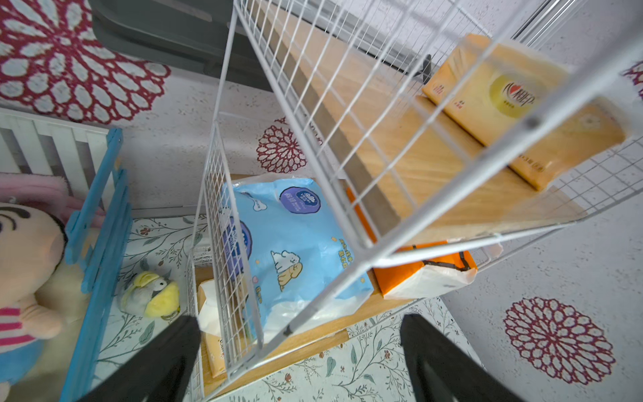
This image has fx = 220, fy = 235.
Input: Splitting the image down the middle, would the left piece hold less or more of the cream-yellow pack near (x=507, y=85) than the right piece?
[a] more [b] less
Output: b
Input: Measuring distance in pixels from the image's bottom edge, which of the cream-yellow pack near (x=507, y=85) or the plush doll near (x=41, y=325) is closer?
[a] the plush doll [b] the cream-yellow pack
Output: a
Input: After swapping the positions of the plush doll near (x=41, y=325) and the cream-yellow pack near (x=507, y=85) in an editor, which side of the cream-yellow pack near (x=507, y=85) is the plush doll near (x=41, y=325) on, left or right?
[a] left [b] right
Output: b
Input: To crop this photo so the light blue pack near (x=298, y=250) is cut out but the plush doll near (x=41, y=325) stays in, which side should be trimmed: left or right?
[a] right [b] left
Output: a
